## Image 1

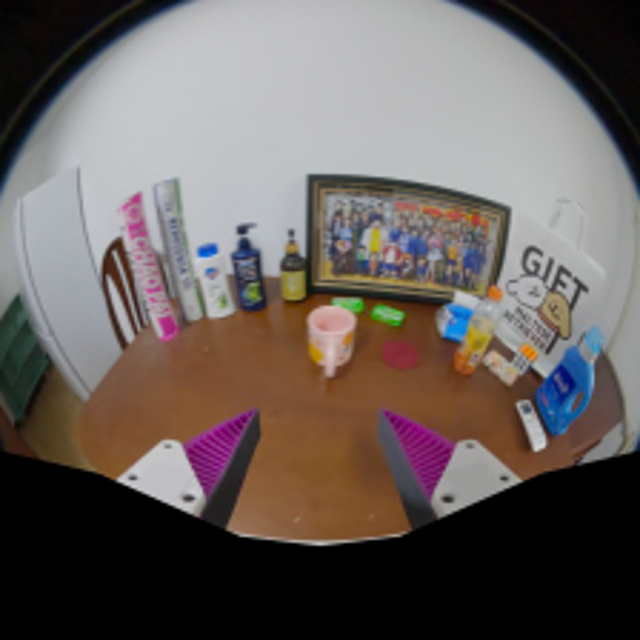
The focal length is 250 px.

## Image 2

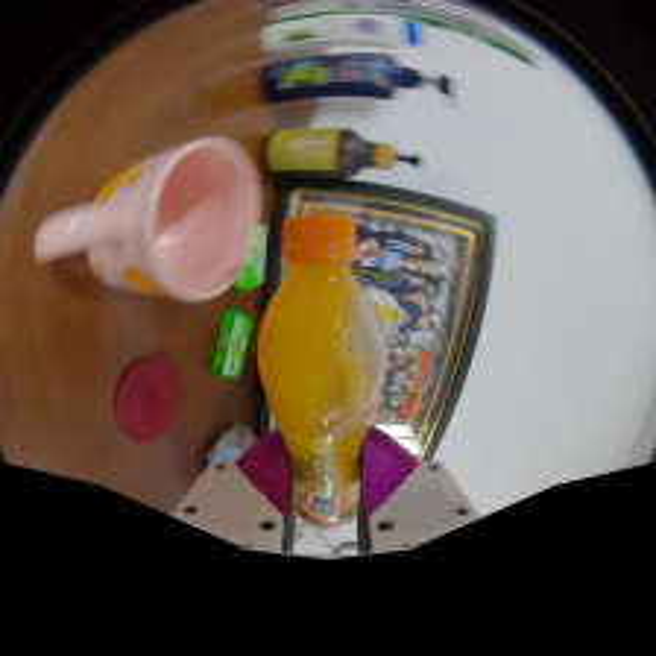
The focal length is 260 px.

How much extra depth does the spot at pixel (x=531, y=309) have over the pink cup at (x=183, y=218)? 23.6 cm.
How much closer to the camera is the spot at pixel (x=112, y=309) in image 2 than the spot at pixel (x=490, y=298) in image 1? 25.1 cm.
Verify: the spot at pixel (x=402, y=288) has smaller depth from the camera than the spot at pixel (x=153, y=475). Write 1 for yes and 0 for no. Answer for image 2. 0
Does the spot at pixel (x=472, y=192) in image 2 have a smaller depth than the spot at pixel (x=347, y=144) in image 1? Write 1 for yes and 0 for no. 1
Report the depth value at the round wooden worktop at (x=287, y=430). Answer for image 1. 40.1 cm.
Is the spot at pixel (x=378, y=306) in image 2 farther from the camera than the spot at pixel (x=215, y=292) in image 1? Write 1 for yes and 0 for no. 0
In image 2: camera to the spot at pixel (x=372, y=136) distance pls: 38.0 cm.
